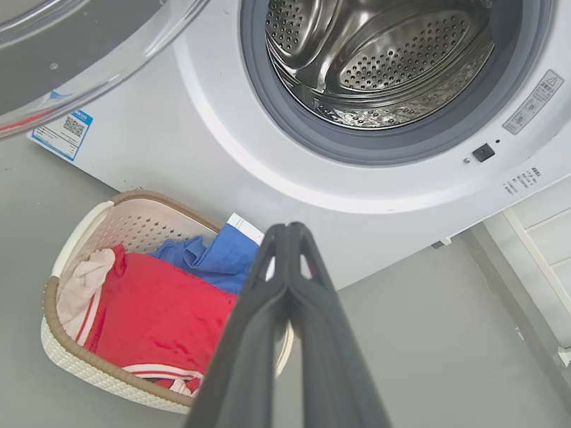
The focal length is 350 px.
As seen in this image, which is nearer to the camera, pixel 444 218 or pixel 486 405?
pixel 444 218

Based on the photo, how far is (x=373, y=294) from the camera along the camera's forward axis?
3.233 feet

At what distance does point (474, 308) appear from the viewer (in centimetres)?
137.8

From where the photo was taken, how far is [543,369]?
60.25 inches

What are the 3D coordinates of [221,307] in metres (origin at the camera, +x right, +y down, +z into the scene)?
(-0.089, 0.129, 0.486)

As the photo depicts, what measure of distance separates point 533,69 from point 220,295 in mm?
485

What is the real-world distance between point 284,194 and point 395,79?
45.7 centimetres

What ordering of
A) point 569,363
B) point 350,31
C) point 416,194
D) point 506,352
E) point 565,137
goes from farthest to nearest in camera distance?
point 569,363 > point 506,352 > point 350,31 > point 416,194 > point 565,137

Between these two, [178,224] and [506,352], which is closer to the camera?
[178,224]

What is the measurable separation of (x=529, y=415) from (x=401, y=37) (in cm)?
138.7

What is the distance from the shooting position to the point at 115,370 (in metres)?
0.364

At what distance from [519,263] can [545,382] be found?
0.604 metres

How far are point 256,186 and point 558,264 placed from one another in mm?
1808

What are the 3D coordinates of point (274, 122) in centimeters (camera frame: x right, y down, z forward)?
(-1.6, -12.8, 48.8)

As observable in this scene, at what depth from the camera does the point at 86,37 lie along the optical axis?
0.277 m

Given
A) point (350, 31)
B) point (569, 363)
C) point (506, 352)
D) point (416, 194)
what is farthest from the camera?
point (569, 363)

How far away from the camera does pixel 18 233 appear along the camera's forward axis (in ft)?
1.648

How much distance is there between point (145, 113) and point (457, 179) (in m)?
0.453

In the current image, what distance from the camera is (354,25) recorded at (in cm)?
72.7

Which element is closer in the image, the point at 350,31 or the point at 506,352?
the point at 350,31

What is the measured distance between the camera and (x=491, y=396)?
3.641ft

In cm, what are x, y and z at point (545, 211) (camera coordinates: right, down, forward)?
(130.5, -1.4, 167.4)

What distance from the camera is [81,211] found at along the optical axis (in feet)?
1.868
